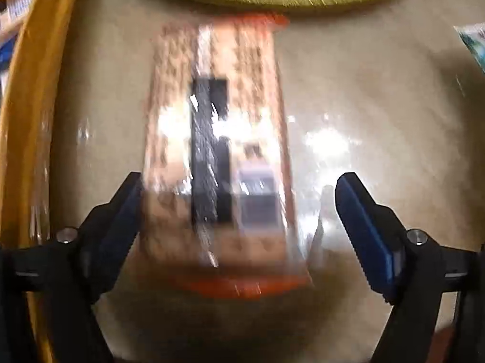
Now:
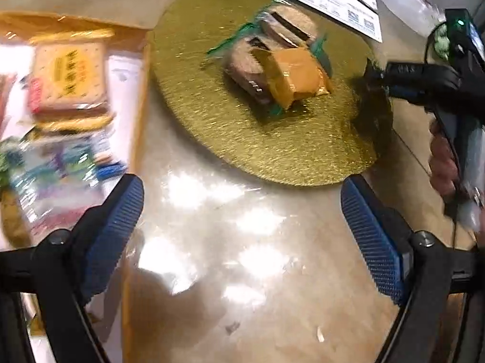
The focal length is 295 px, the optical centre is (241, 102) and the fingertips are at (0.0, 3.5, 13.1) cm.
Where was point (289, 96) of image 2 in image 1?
out of view
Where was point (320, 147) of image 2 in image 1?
out of view
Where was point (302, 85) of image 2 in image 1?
out of view
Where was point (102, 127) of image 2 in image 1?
out of view
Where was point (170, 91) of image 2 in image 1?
out of view
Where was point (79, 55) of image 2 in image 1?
out of view
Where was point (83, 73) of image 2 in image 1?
out of view
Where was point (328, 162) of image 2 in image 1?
out of view
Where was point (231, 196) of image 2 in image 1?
[212, 41]
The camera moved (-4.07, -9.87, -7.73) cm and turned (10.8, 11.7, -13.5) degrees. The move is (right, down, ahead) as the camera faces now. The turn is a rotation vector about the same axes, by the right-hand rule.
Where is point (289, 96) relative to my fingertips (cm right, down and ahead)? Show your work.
Same point in image 1: out of view, so can't triangulate
Depth ≈ 26.1 cm
Right of the camera = (x − centre x) × depth ÷ focal length = (289 − 241) × 26.1 ÷ 295 = 4.2 cm
Down from the camera = (y − centre y) × depth ÷ focal length = (96 − 102) × 26.1 ÷ 295 = -0.5 cm
Offset = (right, down, depth) − fingertips = (4.2, -0.5, 26.1) − (0.0, 3.5, 13.1) = (4.2, -4.0, 13.0) cm
Would the fingertips close on that exact spot? no
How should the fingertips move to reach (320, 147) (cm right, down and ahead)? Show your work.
Same point in image 1: out of view, so can't triangulate
Depth ≈ 29.7 cm
Right of the camera ≈ 8.2 cm
Down from the camera ≈ 4.7 cm
Offset = (right, down, depth) − fingertips = (8.2, 4.7, 29.7) − (0.0, 3.5, 13.1) = (8.2, 1.2, 16.6) cm
Would the fingertips close on that exact spot? no
